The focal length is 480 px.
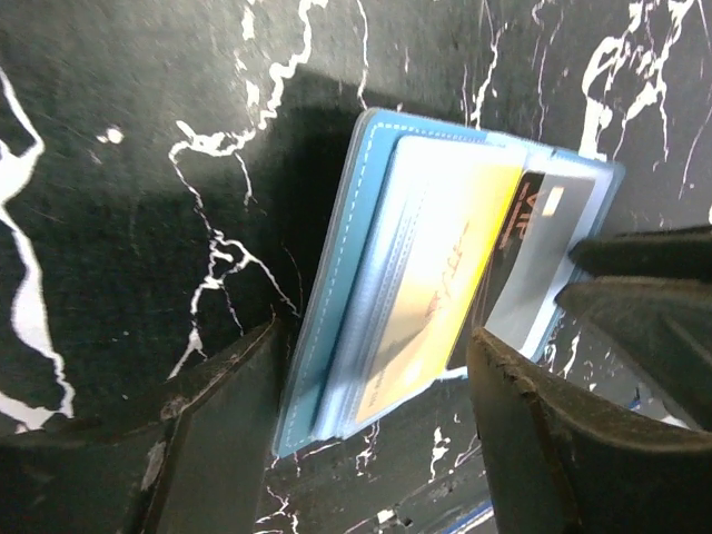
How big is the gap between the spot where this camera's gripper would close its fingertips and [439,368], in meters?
0.05

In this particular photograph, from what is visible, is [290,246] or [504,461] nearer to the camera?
[504,461]

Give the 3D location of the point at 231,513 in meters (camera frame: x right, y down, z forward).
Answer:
(-0.024, 0.047, 0.092)

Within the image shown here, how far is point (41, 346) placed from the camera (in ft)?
0.39

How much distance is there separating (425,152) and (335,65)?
3.2 centimetres

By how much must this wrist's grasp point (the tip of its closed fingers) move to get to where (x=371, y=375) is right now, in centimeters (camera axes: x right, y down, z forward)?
(0.0, 1.5, 0.1)

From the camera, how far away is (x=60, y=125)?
0.327 ft

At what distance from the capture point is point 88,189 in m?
0.11

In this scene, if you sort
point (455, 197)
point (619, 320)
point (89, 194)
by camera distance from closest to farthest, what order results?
point (89, 194) < point (455, 197) < point (619, 320)

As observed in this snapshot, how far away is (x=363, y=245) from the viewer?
0.406 feet

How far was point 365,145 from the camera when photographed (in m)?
0.11

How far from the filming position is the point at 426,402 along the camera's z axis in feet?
0.72

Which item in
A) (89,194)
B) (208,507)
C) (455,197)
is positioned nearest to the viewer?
(208,507)

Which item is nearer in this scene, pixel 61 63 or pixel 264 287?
pixel 61 63

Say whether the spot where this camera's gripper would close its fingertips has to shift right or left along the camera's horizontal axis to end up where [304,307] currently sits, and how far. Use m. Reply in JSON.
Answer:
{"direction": "left", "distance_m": 0.021}

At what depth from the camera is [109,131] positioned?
0.10 metres

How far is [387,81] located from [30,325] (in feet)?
0.35

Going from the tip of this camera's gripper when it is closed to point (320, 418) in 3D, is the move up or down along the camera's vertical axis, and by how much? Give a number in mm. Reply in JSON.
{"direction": "down", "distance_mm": 26}

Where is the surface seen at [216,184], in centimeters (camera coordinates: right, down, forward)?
(-3.5, -2.1, 12.2)

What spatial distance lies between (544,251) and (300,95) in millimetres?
119

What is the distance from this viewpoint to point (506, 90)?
155 mm

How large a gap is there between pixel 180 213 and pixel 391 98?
0.06 meters

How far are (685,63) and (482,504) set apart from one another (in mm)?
280

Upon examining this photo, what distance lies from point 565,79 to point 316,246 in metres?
0.11

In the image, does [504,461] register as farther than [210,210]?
No

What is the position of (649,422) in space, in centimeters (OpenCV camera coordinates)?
(4.6, 2.4, 7.2)

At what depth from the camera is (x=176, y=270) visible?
12.7 cm
